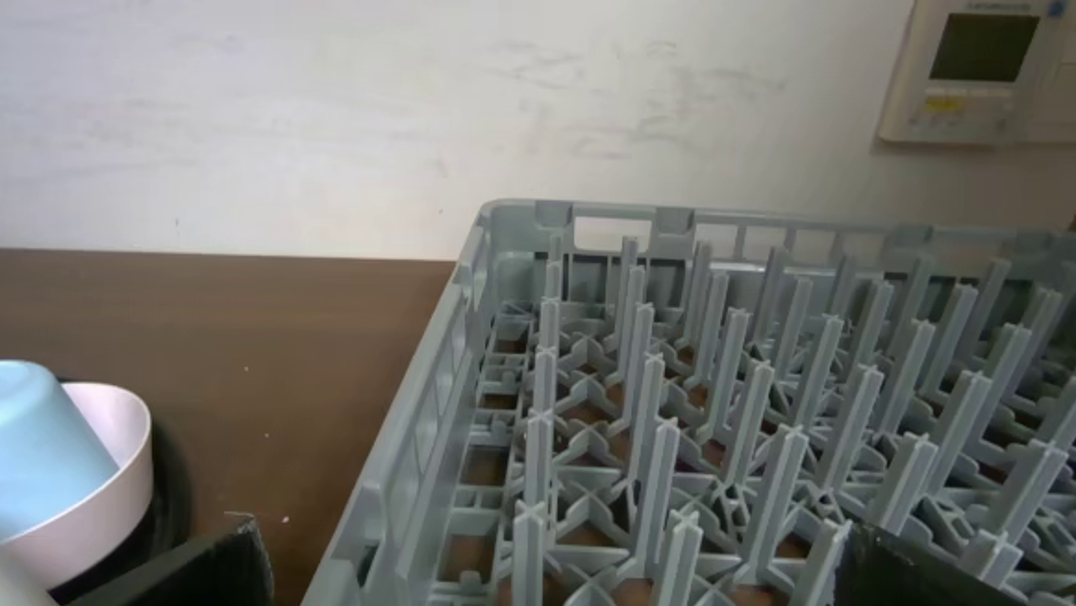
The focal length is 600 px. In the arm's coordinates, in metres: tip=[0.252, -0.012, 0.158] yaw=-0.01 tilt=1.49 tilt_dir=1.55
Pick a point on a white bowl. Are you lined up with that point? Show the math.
White bowl: pixel (58, 547)
Where the gripper would land if lowered straight down: below the picture
Gap right in the picture ≈ -0.216 m
Gap up in the picture ≈ 0.119 m
Picture right, in the arm's axes = (cos(yaw), sin(yaw)) = (cos(-0.01), sin(-0.01)) = (1.000, -0.010)
Picture up, in the arm's axes = (-sin(yaw), cos(yaw)) = (0.010, 1.000)
Move = gap right · picture right + gap up · picture up = -0.216 · (1.000, -0.010) + 0.119 · (0.010, 1.000) = (-0.215, 0.121) m
Goal = tip + move = (0.252, -0.012) + (-0.215, 0.121) = (0.037, 0.109) m
Length of the move = √((-0.215)² + 0.121²) = 0.247 m
Lined up (within 0.02 m)? 0.247 ≥ 0.02, so no
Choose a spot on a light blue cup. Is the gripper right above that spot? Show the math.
Light blue cup: pixel (41, 464)
Where the gripper would land if lowered straight down: below the picture
Gap right in the picture ≈ -0.223 m
Gap up in the picture ≈ 0.136 m
Picture right, in the arm's axes = (cos(yaw), sin(yaw)) = (cos(-0.01), sin(-0.01)) = (1.000, -0.010)
Picture up, in the arm's axes = (-sin(yaw), cos(yaw)) = (0.010, 1.000)
Move = gap right · picture right + gap up · picture up = -0.223 · (1.000, -0.010) + 0.136 · (0.010, 1.000) = (-0.222, 0.138) m
Goal = tip + move = (0.252, -0.012) + (-0.222, 0.138) = (0.030, 0.126) m
Length of the move = √((-0.222)² + 0.138²) = 0.261 m
Lined up (within 0.02 m)? 0.261 ≥ 0.02, so no
